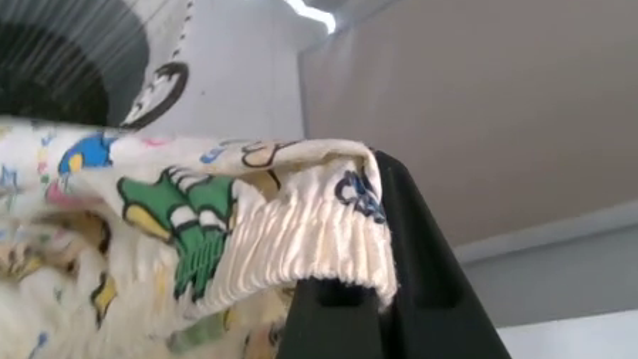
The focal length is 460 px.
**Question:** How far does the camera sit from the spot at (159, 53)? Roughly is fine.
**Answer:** 0.74 meters

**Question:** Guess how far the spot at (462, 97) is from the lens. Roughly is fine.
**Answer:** 1.12 meters

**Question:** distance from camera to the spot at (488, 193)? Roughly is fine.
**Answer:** 1.03 meters

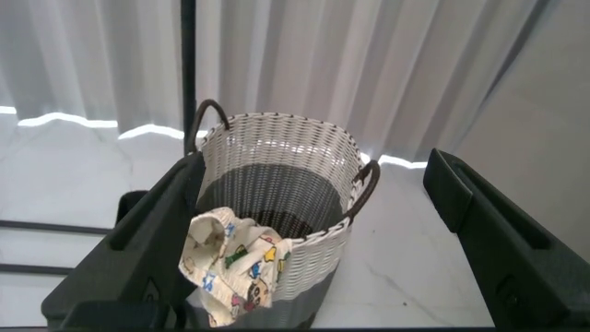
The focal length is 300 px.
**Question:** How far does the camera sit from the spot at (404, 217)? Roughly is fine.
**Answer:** 1.19 meters

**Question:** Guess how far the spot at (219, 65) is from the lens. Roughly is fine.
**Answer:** 1.25 meters

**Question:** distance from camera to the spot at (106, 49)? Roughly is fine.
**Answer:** 1.21 meters

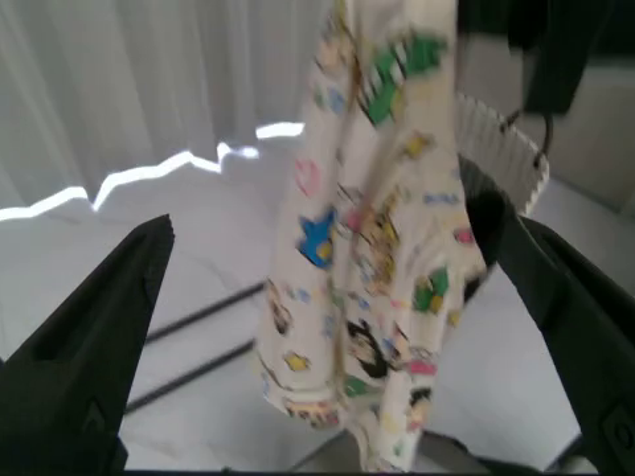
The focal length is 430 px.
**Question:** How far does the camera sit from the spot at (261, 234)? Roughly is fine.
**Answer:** 1.32 meters

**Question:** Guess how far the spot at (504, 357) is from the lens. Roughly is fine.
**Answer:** 1.06 meters

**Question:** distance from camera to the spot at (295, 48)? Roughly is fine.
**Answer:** 1.54 meters

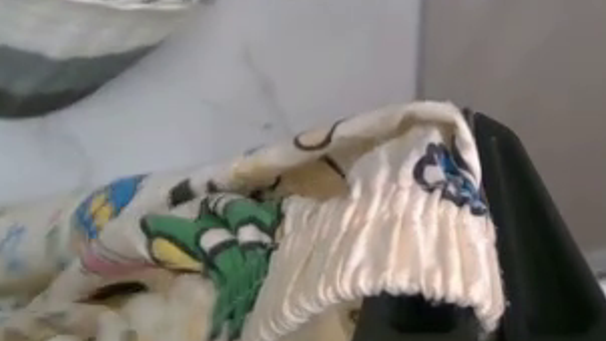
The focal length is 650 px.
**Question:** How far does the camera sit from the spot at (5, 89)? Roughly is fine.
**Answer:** 0.75 meters

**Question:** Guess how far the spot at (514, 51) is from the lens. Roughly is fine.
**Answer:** 1.27 meters

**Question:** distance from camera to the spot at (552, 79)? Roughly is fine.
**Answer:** 1.18 meters

